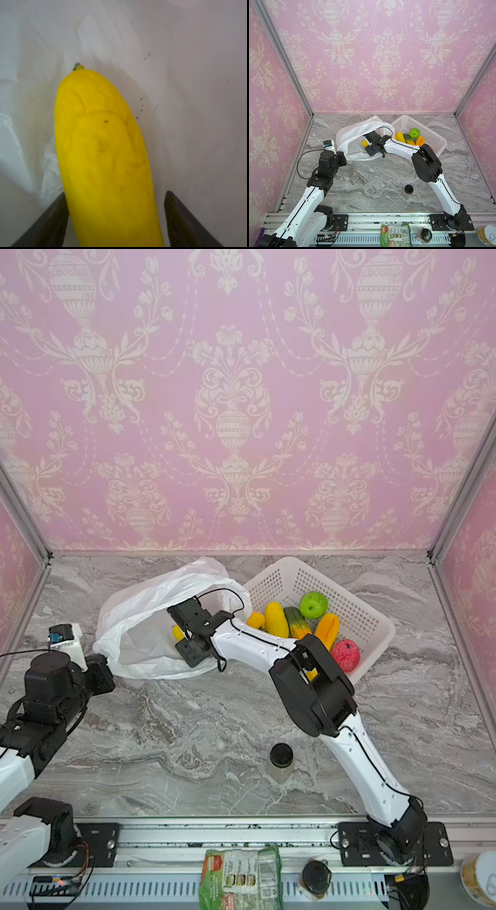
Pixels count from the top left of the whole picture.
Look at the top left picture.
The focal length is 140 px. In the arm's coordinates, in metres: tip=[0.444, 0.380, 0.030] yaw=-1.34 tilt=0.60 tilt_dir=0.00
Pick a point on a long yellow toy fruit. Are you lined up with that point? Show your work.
Long yellow toy fruit: at (105, 149)
Spot straight below the gripper: (114, 199)
Offset right in the image: about -0.009 m
Offset up in the image: about 0.034 m
Image right, in the arm's axes = (cos(yaw), sin(yaw)) = (cos(-1.34), sin(-1.34)) = (0.229, -0.973)
Image up, in the arm's axes = (-sin(yaw), cos(yaw)) = (0.973, 0.229)
Move = offset right * image right + offset up * image up = -0.009 * (0.229, -0.973) + 0.034 * (0.973, 0.229) = (0.031, 0.017) m
Target = tip + move = (0.444, 0.380) + (0.031, 0.017) = (0.475, 0.397) m
Length of the move = sqrt(0.031^2 + 0.017^2) = 0.035 m
Lined up (within 0.02 m)? 0.035 >= 0.02, so no
